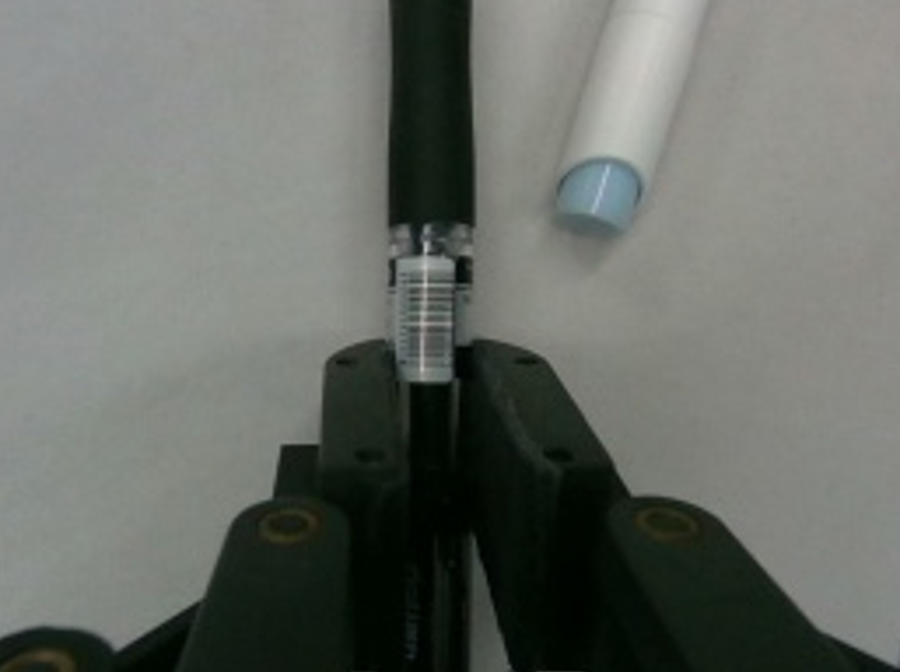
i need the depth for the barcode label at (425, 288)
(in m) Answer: Its depth is about 0.087m.
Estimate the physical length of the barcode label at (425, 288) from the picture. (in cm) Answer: Around 1.4cm, longest side.
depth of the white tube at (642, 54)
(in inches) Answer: 4.0in, roughly.
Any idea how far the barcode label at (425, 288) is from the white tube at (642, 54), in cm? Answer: ~4.7cm
